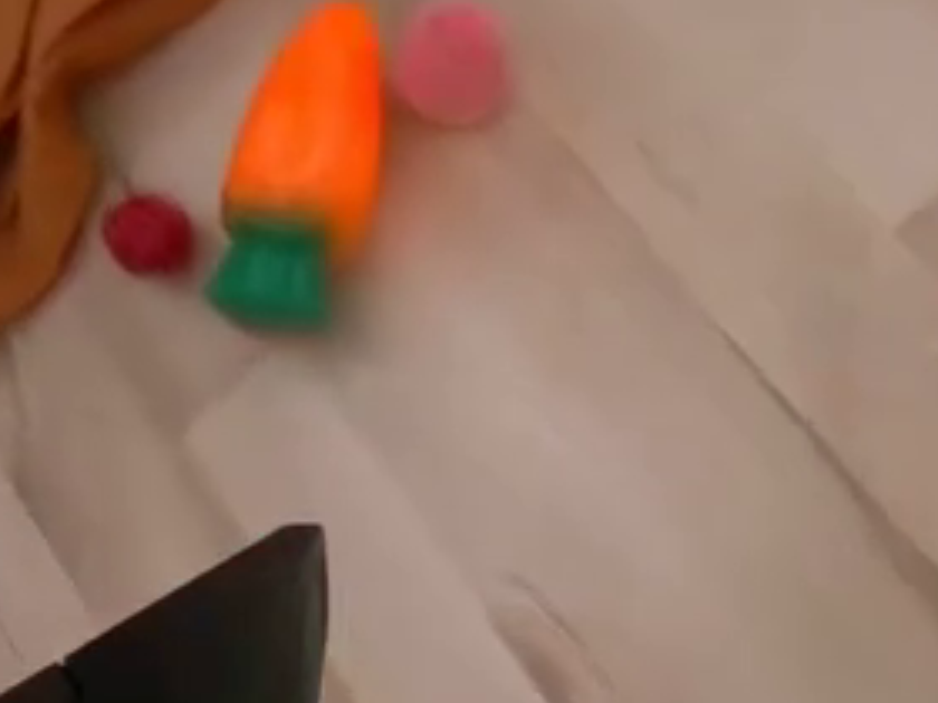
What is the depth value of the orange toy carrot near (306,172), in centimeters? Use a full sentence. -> The distance between the lens and the orange toy carrot near (306,172) is 27.3 cm.
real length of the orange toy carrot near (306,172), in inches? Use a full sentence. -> The length of the orange toy carrot near (306,172) is about 3.5 in.
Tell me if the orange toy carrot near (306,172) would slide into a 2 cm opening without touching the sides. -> No.
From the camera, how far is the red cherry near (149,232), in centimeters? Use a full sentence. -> The z-distance from the camera to the red cherry near (149,232) is 30.0 cm.
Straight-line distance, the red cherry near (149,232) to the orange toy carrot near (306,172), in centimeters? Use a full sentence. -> The estimated distance from the orange toy carrot near (306,172) to the red cherry near (149,232) is 5.7 cm.
